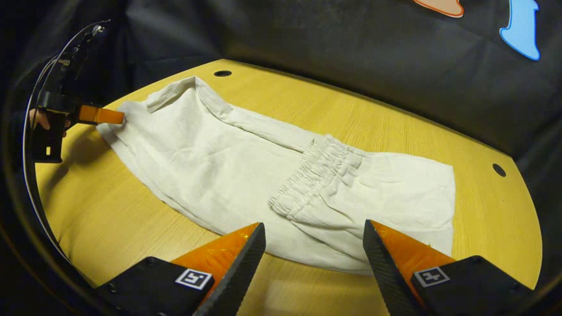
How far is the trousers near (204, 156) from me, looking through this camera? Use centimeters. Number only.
29.2
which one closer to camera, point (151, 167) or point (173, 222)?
point (173, 222)
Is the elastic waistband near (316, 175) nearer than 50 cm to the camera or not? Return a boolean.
true
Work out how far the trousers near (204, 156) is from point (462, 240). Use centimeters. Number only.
41.4
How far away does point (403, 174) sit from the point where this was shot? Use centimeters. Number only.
25.0
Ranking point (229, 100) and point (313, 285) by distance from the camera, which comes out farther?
point (229, 100)
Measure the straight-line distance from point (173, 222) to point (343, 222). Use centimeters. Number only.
19.4
